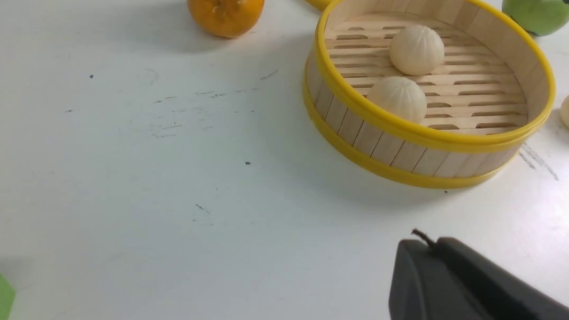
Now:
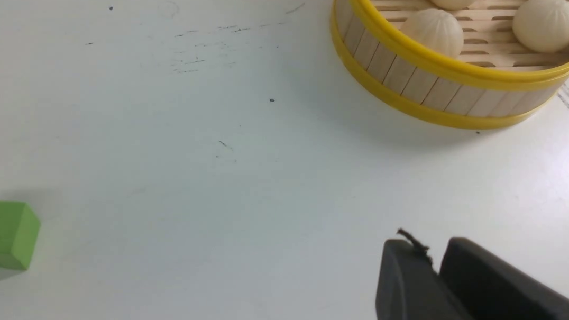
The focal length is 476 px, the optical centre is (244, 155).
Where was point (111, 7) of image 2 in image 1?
[91, 76]
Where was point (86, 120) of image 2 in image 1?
[64, 187]
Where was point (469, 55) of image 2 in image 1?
[434, 118]
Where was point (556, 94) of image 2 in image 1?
[518, 153]
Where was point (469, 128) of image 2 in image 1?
[437, 187]
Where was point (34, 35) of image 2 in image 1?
[15, 103]
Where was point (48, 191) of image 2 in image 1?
[24, 259]
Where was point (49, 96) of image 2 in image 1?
[28, 163]
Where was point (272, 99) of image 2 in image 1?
[248, 162]
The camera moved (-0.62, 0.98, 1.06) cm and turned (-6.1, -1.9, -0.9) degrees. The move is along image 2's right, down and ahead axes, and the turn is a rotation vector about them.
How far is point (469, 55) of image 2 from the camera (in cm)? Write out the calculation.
Match in image 1: (434, 118)
Lens distortion: small
Without the rotation = (434, 118) rotated by (6.1, 1.9, 0.9) degrees = (456, 69)
Disparity in y = 69 - 55 = 14 px
Pixels from centre = 69 - 155 = -86 px
Depth = (focal length · move down - pixels from centre · move ahead) / disparity = (476 · 0.98 - (-86) · 1.06) / 14 = (466.48 - (-91.16)) / 14 = 557.64 / 14 = 39.8 cm
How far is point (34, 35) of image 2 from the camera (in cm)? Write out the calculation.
Match in image 1: (15, 103)
Lens distortion: small
Without the rotation = (15, 103) rotated by (6.1, 1.9, 0.9) degrees = (32, 49)
Disparity in y = 49 - 35 = 14 px
Pixels from centre = 49 - 155 = -106 px
Depth = (focal length · move down - pixels from centre · move ahead) / disparity = (476 · 0.98 - (-106) · 1.06) / 14 = (466.48 - (-112.36)) / 14 = 578.84 / 14 = 41.3 cm
